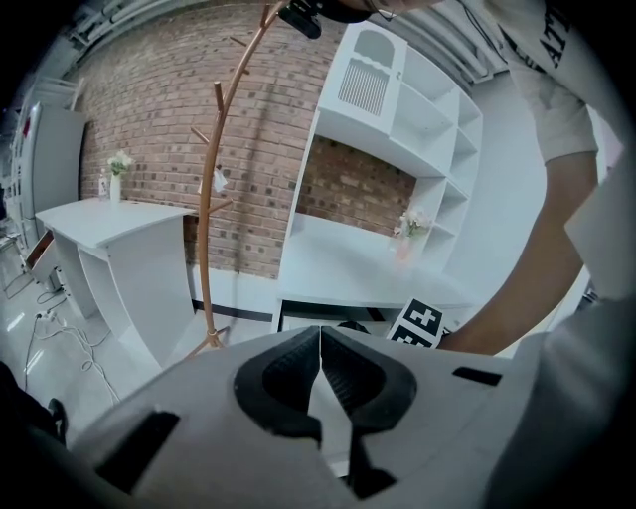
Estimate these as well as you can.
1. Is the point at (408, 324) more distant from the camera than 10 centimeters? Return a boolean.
True
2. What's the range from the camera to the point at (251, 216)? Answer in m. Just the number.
0.81
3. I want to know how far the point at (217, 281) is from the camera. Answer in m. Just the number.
0.91
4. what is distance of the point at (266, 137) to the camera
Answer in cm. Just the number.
66
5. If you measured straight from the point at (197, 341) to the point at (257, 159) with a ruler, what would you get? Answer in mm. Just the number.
1148
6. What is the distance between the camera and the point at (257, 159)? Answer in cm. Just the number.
70
